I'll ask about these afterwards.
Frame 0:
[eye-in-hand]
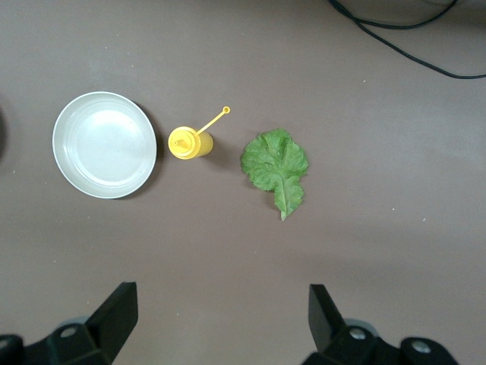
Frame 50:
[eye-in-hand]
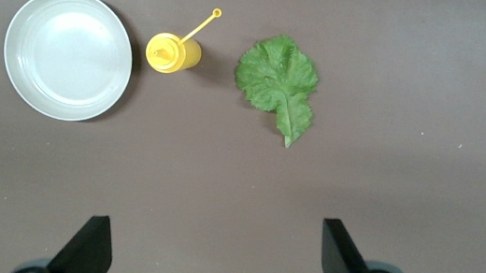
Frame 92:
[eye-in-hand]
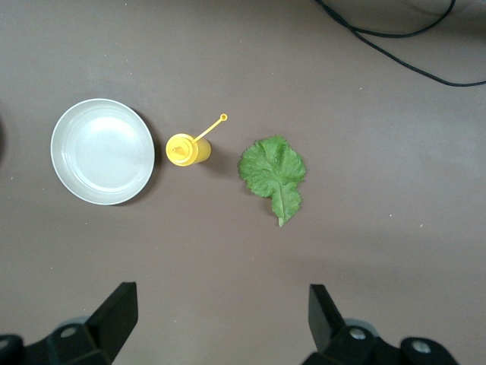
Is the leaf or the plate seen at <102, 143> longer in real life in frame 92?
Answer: plate
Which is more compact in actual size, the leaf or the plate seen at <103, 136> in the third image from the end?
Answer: leaf
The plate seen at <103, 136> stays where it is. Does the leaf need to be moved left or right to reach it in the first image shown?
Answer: left
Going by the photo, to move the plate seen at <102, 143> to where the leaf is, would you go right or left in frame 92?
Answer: right
